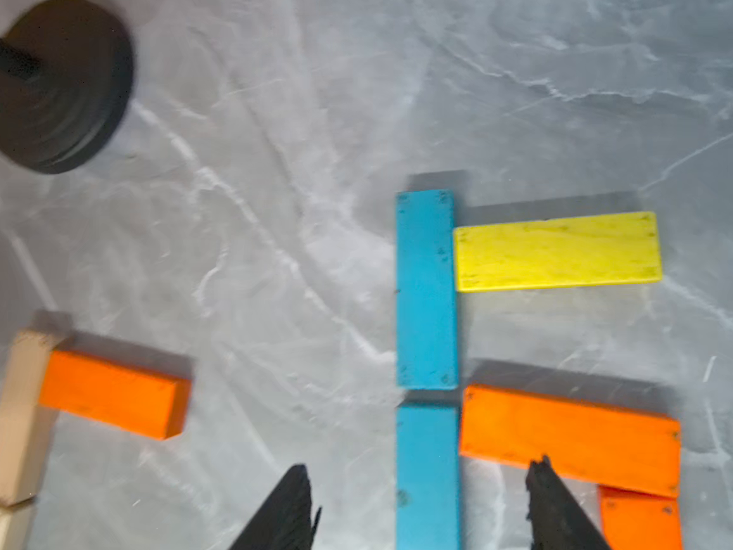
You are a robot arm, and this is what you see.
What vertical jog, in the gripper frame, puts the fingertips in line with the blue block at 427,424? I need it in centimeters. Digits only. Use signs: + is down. 7.0
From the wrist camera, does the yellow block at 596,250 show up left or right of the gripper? right
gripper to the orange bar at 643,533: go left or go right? right
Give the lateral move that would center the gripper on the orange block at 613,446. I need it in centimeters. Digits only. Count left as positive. -8.1
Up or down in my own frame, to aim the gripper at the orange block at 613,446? down
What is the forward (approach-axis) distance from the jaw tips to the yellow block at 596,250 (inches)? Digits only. 4.3
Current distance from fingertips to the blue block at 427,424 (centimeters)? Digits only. 10.6
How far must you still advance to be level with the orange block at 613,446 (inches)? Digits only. 2.5
